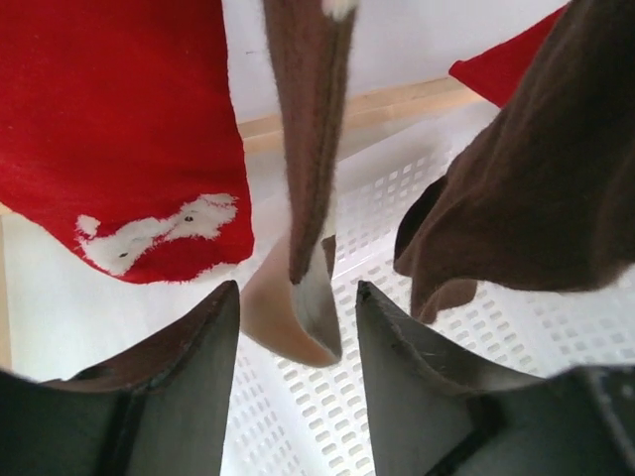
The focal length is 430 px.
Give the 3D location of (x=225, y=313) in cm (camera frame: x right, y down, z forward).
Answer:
(-2.5, 2.1, 11.6)

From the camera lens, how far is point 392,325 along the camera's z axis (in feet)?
0.33

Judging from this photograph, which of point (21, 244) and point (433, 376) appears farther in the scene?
point (21, 244)

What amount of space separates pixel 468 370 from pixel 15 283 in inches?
14.47

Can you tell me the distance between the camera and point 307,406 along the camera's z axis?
12.15 inches

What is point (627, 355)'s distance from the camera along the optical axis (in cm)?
32.4

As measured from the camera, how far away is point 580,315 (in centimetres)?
33.7

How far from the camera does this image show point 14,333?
0.32 m

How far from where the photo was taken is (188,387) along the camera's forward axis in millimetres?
78

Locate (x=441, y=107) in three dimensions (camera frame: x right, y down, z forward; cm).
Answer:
(11.0, -11.7, 38.5)

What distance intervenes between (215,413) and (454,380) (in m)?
0.06

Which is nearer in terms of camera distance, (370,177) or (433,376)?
(433,376)

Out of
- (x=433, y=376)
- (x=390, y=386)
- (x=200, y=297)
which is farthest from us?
(x=200, y=297)

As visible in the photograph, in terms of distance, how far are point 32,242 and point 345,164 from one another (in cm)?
26.5

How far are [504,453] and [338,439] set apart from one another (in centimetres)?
28.2

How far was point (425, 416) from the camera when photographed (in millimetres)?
66

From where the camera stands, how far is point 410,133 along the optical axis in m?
0.27

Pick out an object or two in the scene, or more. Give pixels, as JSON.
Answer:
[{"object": "red sock", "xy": [77, 109]}, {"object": "hanging brown sock", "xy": [308, 128]}]
